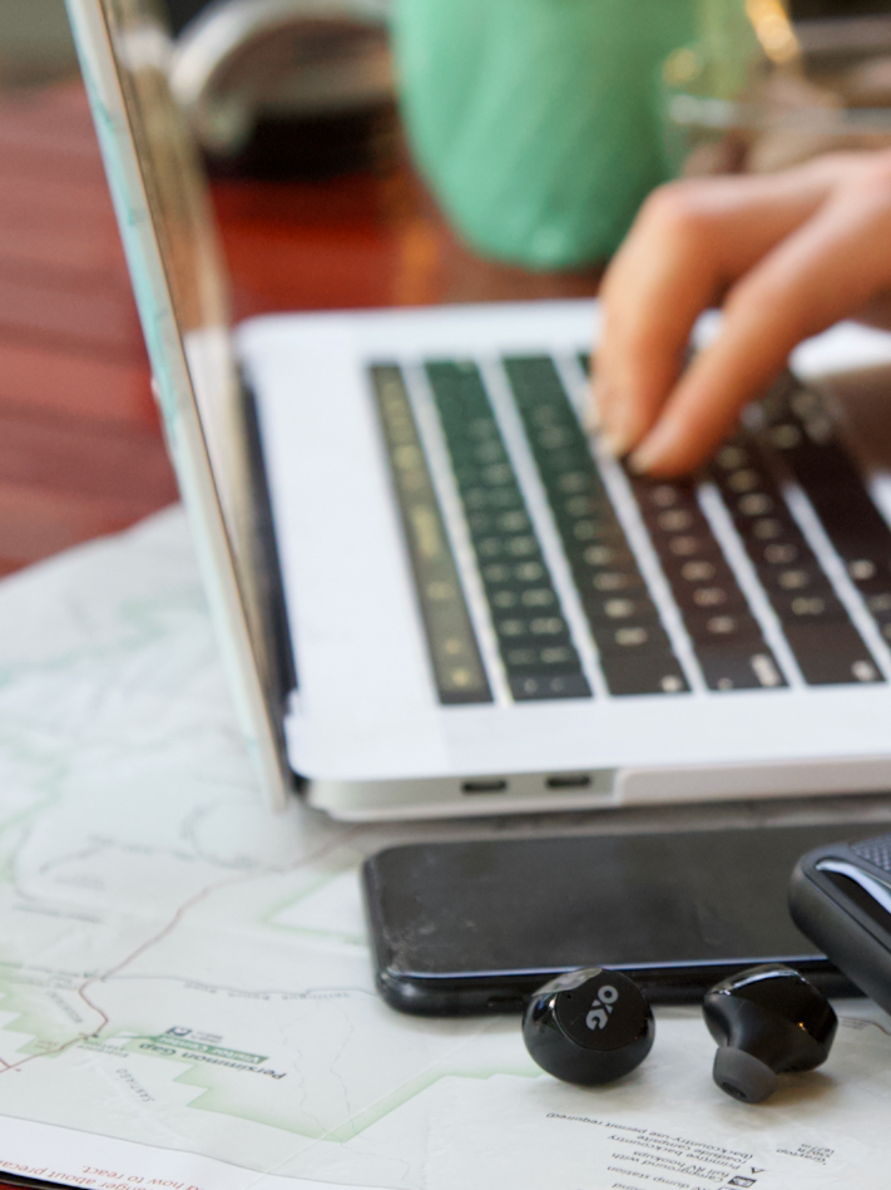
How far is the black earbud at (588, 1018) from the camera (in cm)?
77.4
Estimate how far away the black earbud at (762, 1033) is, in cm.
77.4
